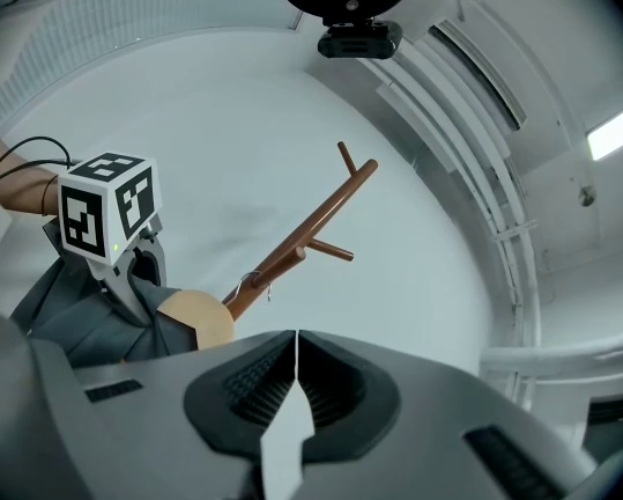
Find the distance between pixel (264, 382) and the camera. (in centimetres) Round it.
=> Estimated at 7 centimetres.
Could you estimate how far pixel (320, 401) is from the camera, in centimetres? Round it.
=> 8 centimetres or so.
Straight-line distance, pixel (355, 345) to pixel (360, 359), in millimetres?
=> Approximately 14 millimetres.
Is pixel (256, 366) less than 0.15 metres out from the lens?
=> yep
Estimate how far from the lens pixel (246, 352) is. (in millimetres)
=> I'd say 70 millimetres.
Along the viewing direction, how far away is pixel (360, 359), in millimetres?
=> Pixel (360, 359) sits about 66 millimetres away.
